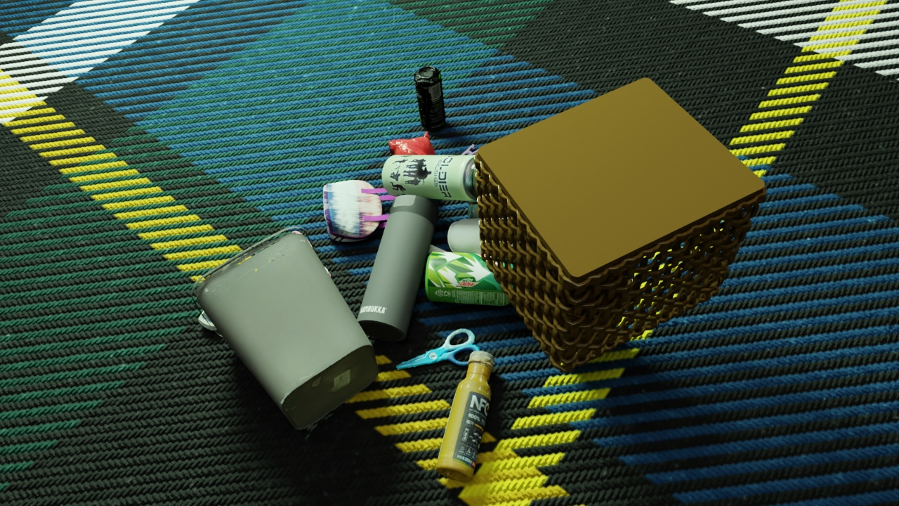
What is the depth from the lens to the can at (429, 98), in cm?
127.8
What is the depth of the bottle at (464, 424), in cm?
94.2
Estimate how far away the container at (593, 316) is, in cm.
96.1
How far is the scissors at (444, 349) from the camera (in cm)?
102.3
